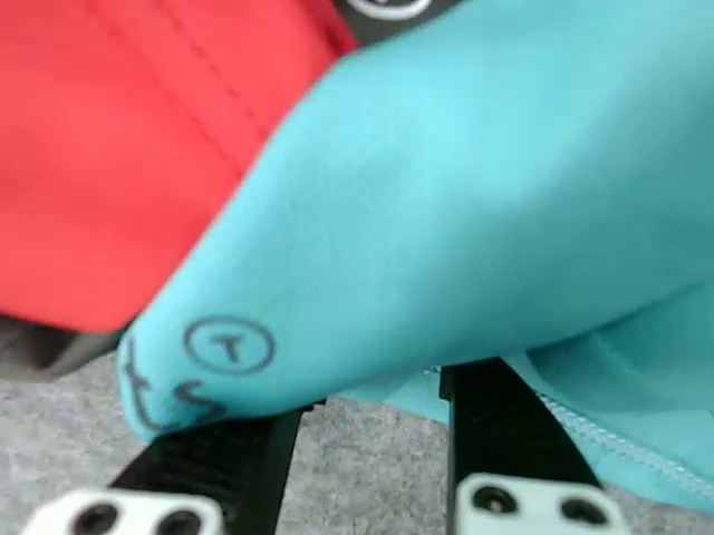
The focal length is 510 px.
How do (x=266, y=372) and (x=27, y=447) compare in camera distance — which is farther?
(x=27, y=447)

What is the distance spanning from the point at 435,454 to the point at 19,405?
0.118 m

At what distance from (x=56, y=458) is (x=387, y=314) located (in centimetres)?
12.6

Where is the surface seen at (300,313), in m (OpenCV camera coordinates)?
(-0.007, 0.008, 0.079)

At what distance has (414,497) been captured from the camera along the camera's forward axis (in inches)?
5.67

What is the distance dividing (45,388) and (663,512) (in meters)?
0.175

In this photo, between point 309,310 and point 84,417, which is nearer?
point 309,310

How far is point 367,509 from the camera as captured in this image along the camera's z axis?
0.146 m

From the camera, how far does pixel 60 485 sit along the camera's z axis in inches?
5.98

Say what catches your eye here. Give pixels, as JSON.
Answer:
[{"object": "red shirt", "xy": [133, 134]}]

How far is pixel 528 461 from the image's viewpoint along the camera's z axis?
0.082m

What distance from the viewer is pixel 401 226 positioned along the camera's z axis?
0.235 ft

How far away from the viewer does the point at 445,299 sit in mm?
76

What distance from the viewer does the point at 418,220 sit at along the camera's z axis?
71mm

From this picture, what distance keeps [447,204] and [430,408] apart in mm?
80

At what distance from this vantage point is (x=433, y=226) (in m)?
0.070

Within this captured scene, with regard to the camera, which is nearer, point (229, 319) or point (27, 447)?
point (229, 319)

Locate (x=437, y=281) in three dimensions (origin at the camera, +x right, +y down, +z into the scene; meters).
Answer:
(0.014, 0.003, 0.074)
